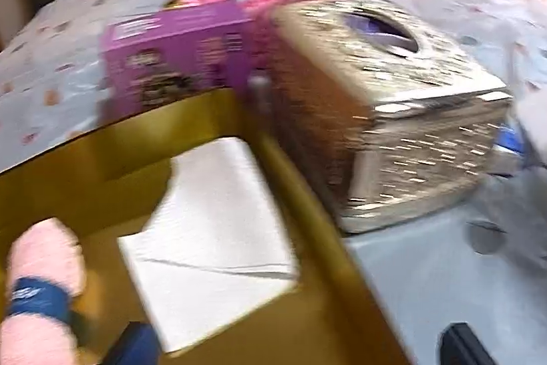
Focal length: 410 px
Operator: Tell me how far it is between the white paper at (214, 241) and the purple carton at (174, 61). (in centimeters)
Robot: 14.6 centimeters
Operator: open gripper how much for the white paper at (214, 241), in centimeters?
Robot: 10.7 centimeters
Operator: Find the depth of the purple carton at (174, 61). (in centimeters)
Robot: 29.5 centimeters
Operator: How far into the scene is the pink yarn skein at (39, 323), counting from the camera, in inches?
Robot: 7.5 inches
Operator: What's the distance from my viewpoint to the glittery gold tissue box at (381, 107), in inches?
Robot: 8.0 inches
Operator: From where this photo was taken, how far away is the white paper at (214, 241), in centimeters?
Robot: 26.4 centimeters
